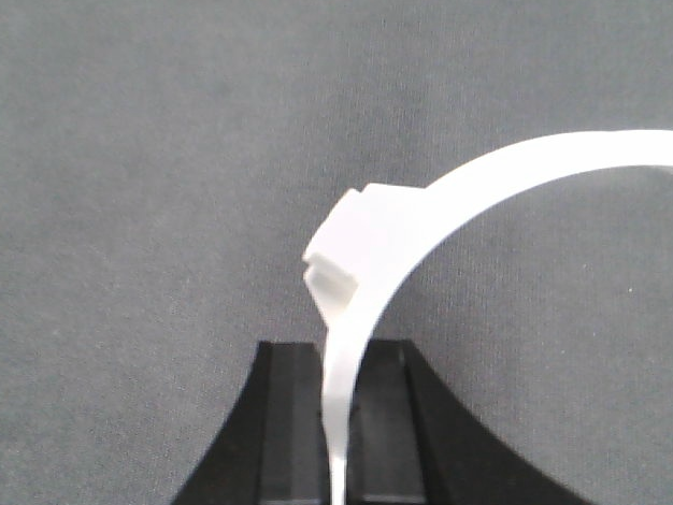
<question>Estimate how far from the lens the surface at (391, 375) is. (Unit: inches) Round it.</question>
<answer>4</answer>
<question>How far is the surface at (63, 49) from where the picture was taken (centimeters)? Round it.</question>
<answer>39</answer>
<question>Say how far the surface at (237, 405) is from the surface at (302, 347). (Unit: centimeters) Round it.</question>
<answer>2</answer>
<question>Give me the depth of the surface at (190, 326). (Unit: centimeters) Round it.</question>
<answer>34</answer>
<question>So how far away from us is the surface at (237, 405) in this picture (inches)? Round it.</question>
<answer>4</answer>
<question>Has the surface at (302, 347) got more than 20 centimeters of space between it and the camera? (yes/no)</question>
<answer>No</answer>
